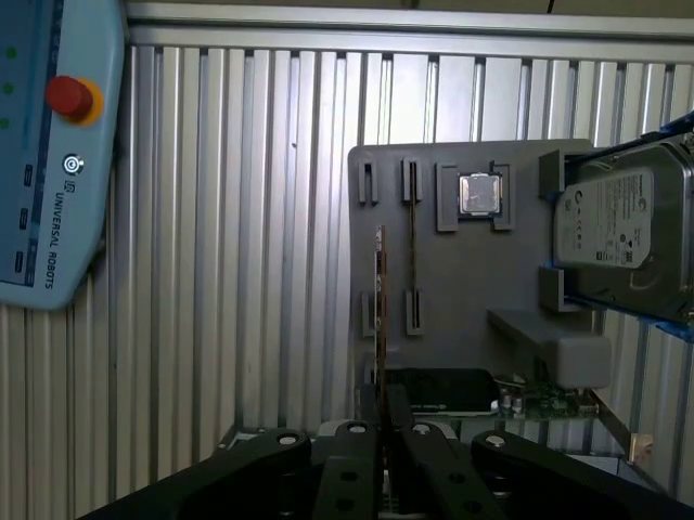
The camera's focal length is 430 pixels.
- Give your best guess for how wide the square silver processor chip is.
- Around 3.2 cm
